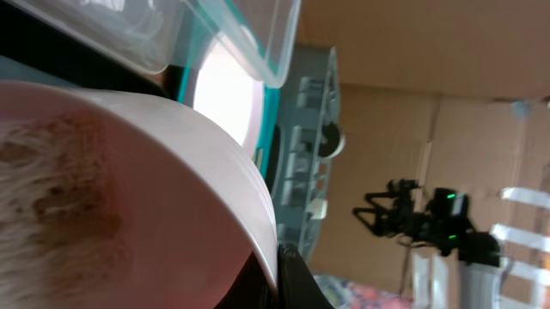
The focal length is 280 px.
is the surface at column 488, row 209 behind the bowl at pixel column 129, row 189 depth-wise
yes

How far is the surface at column 425, row 108 located from the surface at column 364, row 263 in mm? Number only.
677

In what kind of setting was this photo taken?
It appears to be an indoor room with a tan or light brown floor or wall in the background.

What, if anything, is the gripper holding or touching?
Apparently the rim of the pale, bowl-like object.

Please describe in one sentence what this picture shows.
A close, tilted view shows a large pale, rounded, bowl-like object with brown contents or marks on it, with clear plastic containers, a grey item with rows of slots and a blurred room behind it.

